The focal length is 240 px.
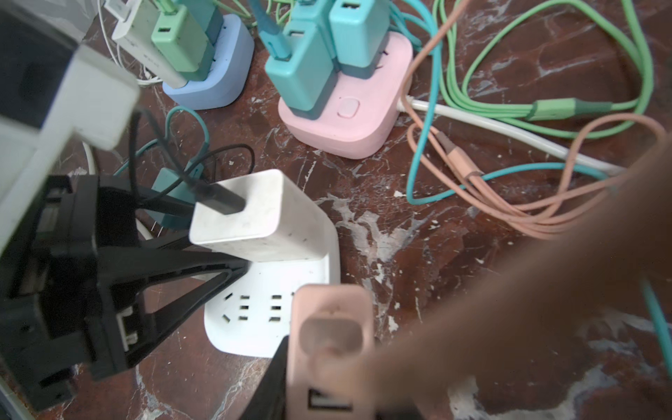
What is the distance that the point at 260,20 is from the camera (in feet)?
0.428

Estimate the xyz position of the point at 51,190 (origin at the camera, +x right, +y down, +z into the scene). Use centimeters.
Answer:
(-15.4, -1.1, 13.2)

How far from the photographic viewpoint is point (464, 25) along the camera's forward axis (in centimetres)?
20.4

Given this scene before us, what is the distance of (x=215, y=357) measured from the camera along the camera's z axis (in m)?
0.194

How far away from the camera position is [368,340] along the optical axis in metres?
0.069

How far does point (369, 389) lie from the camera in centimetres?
6.7

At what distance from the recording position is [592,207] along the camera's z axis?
0.143m

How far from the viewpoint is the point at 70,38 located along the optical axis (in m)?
0.080

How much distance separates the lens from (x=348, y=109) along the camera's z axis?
0.593ft

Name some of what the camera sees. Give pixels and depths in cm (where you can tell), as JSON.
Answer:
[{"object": "white socket", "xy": [254, 319], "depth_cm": 15.9}, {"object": "peach plug", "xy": [331, 345]}, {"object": "loose teal plug", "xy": [166, 180]}, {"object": "black cable", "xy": [218, 198]}, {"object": "peach cable", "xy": [509, 211]}, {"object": "white plug", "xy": [254, 218], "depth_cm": 10.8}]

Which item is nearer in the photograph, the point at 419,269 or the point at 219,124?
the point at 419,269

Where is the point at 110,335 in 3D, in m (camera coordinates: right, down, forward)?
(-0.101, 0.054, 0.110)

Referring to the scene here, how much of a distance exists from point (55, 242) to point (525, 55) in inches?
12.17

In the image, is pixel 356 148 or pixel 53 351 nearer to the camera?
pixel 53 351

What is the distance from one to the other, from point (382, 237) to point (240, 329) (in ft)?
0.379

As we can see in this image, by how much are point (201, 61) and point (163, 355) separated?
264 mm

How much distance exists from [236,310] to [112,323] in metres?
0.069

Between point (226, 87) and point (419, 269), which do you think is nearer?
point (419, 269)
